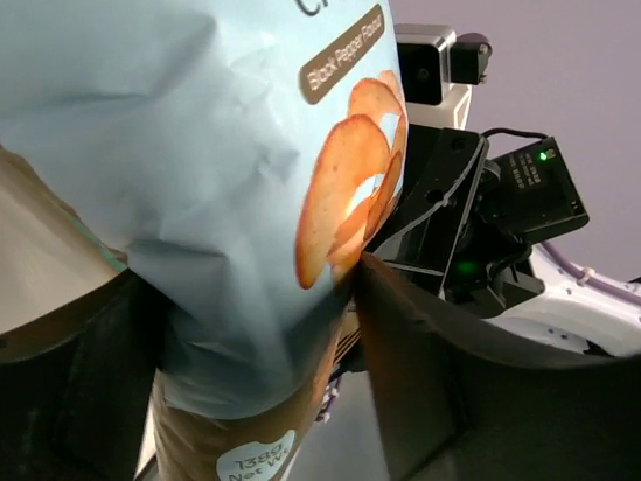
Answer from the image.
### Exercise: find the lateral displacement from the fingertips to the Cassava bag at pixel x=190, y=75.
Approximately 1.2 cm to the left.

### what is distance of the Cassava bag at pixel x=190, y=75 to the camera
8.3 cm.

